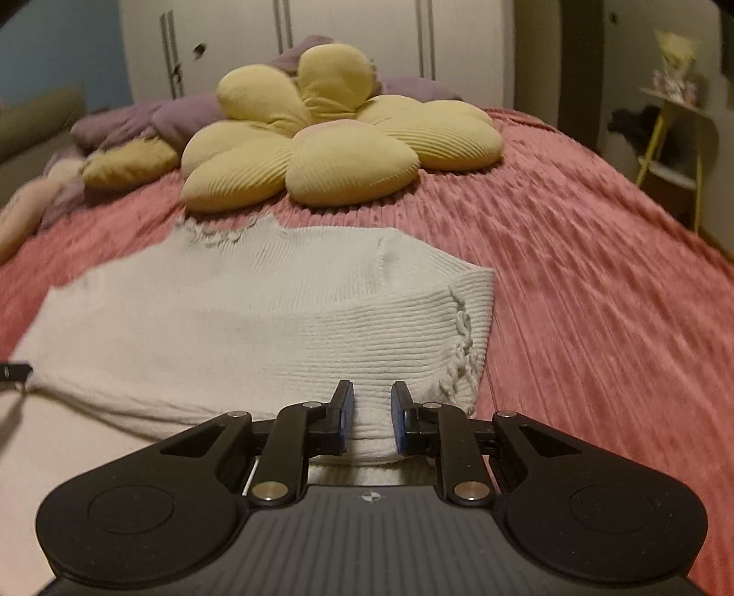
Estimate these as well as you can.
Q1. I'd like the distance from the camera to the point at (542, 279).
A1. 215 mm.

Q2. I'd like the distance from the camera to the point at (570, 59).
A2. 2211 mm.

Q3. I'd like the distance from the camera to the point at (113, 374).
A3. 180 mm.

